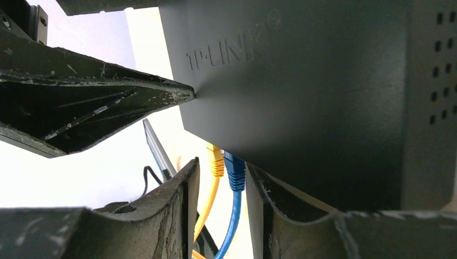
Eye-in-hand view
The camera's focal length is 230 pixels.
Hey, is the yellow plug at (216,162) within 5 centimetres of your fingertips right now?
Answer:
Yes
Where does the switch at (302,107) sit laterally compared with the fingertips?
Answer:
Something like 2.5 centimetres right.
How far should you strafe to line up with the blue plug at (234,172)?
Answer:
0.7 centimetres right, roughly.
